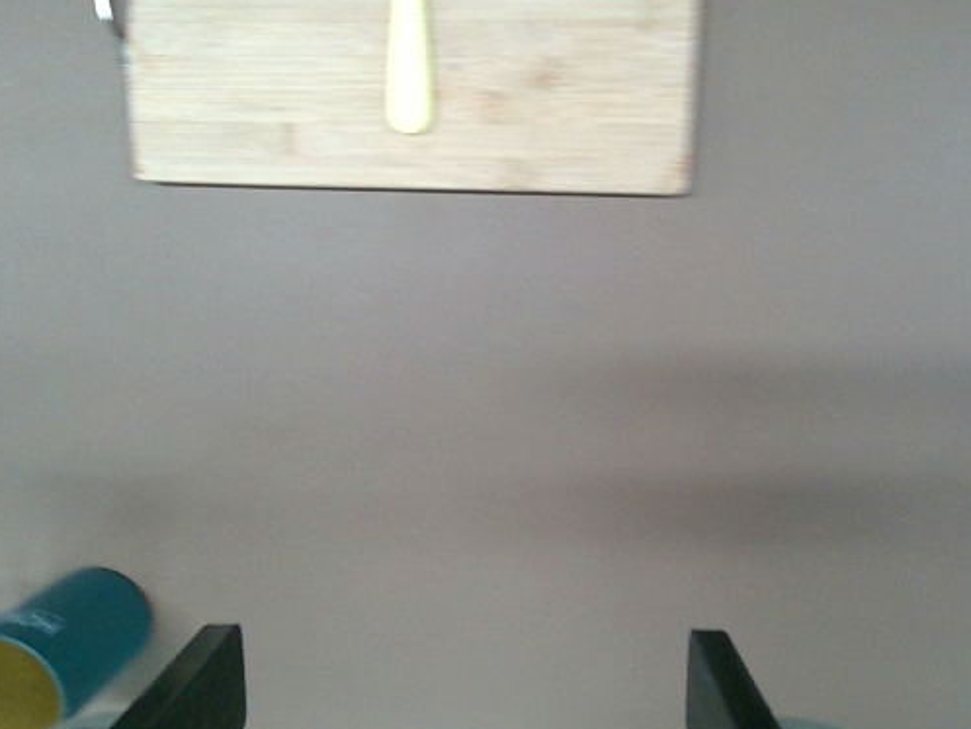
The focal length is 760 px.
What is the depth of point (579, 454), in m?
0.48
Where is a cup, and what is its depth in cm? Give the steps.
Position in the image: (14, 679)
Edges: (13, 609), (77, 709)
Apparent size = sqrt((77 - 13)**2 + (709 - 609)**2) = 119 px
Real size ~ 7.3 cm
Depth = focal length * real size / apparent size = 760 * 7.3 / 119 = 46.6 cm
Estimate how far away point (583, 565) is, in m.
0.49
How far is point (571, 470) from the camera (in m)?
0.48
